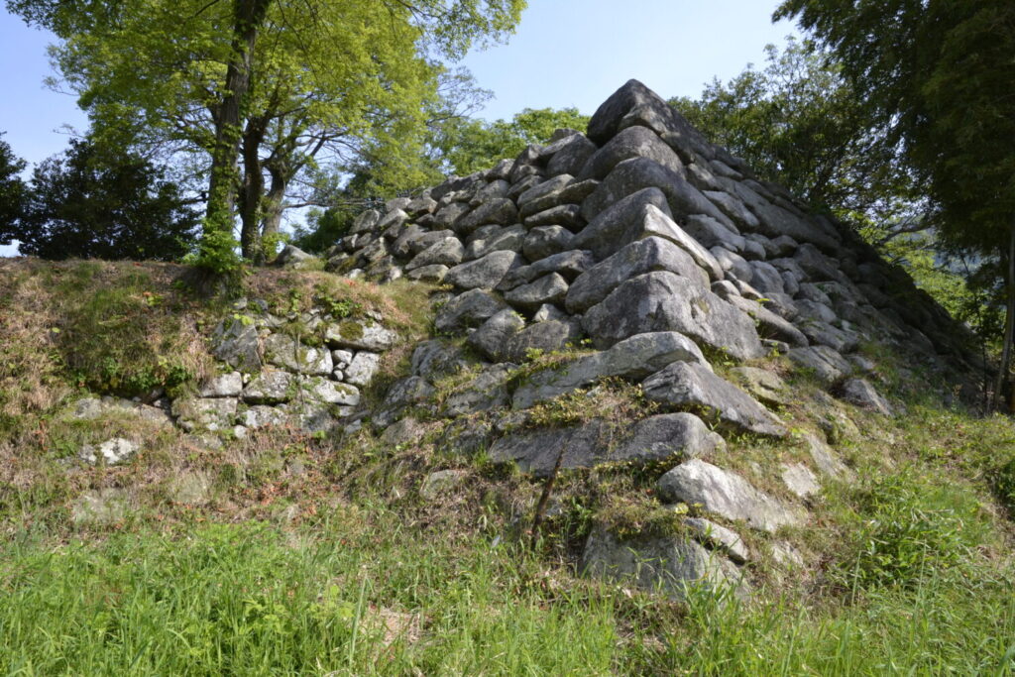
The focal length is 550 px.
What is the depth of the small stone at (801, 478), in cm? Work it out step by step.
Edge pixels: (782, 481), (818, 481)
Physical size ≈ 28.8 cm
Size in pixels = 818 - 782 = 36 px
Distance = focal length * physical size / size in pixels = 550 * 28.8 / 36 = 440.0 cm
